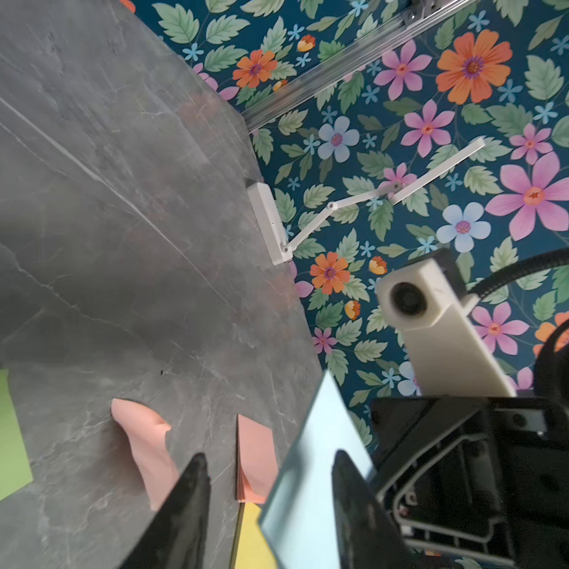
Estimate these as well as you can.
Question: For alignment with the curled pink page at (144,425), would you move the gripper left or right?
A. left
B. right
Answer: A. left

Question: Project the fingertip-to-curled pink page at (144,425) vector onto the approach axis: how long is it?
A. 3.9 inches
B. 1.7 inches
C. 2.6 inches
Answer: A. 3.9 inches

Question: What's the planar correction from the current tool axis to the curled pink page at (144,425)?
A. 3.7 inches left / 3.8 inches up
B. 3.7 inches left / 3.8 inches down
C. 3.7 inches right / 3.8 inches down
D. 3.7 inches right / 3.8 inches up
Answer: B. 3.7 inches left / 3.8 inches down

